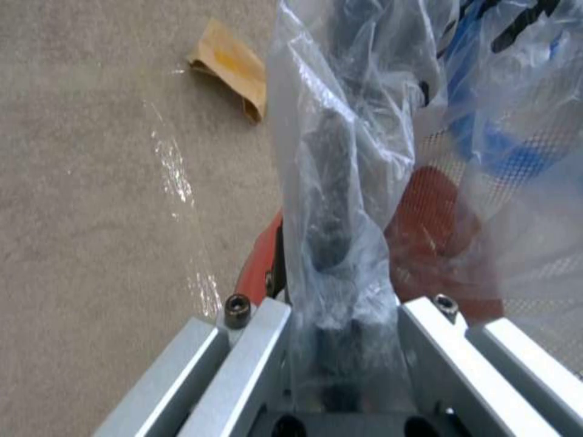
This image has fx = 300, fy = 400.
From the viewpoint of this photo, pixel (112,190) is 46 cm away.
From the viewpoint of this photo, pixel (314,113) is 9 cm away.
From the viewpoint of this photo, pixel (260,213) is 57 cm away.
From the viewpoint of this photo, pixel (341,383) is 9 cm away.
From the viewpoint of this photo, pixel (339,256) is 9 cm away.
